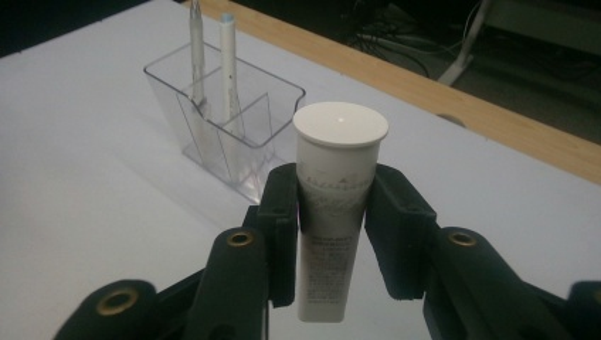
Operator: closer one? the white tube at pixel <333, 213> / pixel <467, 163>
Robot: The nearer to the camera, of the white tube at pixel <333, 213> and pixel <467, 163>, is the white tube at pixel <333, 213>.
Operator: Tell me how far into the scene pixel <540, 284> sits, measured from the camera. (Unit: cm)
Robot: The distance between the lens and pixel <540, 284> is 24.1 cm.
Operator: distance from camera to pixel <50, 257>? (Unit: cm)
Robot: Pixel <50, 257> sits 25.1 cm from the camera.
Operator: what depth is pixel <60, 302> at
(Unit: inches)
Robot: Pixel <60, 302> appears at a camera distance of 9.0 in.
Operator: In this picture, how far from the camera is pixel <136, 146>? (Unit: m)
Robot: From where the picture was taken, pixel <136, 146> is about 0.332 m away.
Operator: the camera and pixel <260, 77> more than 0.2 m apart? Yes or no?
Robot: Yes.
